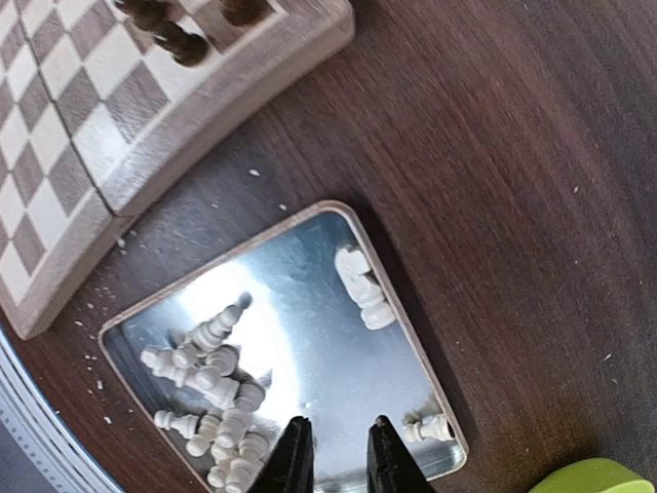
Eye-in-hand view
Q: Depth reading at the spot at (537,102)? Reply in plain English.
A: The depth is 0.142 meters.
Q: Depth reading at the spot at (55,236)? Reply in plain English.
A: The depth is 0.150 meters.
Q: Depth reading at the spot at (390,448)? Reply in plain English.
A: The depth is 0.071 meters.
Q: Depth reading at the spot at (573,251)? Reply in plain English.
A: The depth is 0.153 meters.
